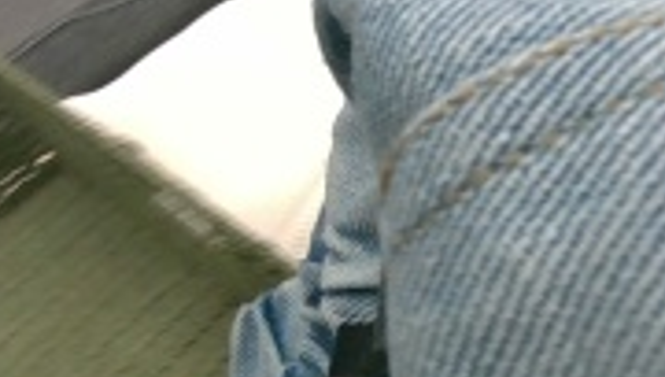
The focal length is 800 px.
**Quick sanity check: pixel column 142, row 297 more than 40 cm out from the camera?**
yes

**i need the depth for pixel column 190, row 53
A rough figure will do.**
around 64 cm

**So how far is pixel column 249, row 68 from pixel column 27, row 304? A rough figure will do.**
around 23 cm

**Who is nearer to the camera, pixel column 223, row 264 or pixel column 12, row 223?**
pixel column 223, row 264

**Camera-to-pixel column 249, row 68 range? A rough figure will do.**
around 62 cm

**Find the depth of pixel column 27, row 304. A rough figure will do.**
around 51 cm

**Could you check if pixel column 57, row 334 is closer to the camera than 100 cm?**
yes

